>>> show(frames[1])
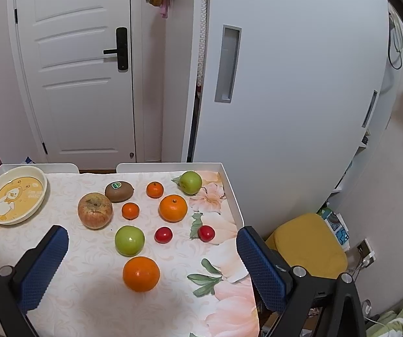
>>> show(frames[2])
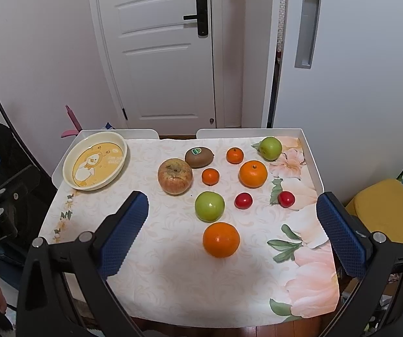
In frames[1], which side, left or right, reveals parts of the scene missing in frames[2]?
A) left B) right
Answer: B
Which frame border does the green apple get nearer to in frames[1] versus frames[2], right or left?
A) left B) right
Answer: A
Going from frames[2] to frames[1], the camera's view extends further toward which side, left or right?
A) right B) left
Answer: A
